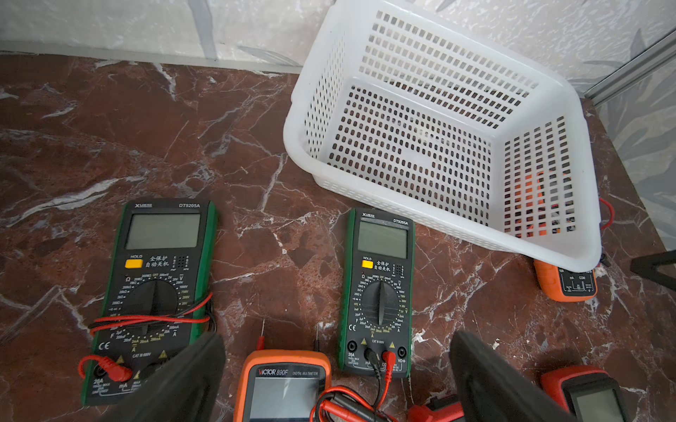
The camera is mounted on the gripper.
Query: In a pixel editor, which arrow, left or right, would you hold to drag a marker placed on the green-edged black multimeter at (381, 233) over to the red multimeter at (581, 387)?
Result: Right.
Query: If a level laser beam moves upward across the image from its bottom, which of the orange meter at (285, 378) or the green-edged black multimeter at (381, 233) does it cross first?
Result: The orange meter.
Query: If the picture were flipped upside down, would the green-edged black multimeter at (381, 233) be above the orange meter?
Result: No.
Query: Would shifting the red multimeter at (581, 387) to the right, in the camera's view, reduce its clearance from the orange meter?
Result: No.
